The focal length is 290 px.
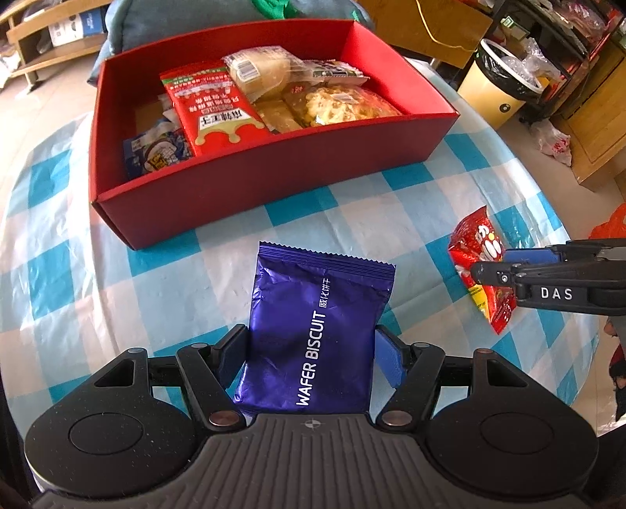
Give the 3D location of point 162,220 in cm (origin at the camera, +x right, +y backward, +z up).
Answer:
(-10.0, -17.6, 2.9)

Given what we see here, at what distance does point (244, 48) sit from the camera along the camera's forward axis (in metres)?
0.243

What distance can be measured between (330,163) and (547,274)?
0.544 feet

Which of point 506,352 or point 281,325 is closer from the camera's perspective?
point 281,325

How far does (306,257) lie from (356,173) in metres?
0.120

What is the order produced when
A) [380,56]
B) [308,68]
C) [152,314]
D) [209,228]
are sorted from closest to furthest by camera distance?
[152,314]
[209,228]
[308,68]
[380,56]

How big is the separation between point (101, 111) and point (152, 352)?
7.11 inches

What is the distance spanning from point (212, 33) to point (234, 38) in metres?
0.026

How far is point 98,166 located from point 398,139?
0.724ft

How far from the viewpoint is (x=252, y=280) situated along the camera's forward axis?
201 mm

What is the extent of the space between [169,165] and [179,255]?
0.225ft

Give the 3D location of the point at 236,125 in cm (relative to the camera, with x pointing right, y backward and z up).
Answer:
(-5.4, -18.8, 9.9)

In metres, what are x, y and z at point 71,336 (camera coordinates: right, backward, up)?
(-0.181, -0.160, -0.055)

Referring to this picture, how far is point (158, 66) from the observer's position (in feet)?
0.701

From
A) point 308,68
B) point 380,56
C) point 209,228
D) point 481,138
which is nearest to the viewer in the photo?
point 209,228

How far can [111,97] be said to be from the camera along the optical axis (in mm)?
182

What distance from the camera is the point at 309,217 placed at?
0.741 feet

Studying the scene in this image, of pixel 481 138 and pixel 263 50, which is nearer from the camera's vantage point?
pixel 263 50

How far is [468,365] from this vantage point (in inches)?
3.41

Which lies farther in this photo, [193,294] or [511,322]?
[511,322]

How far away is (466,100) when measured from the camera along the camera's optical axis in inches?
30.94

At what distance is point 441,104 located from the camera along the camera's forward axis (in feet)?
0.722

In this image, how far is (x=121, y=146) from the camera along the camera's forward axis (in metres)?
0.197
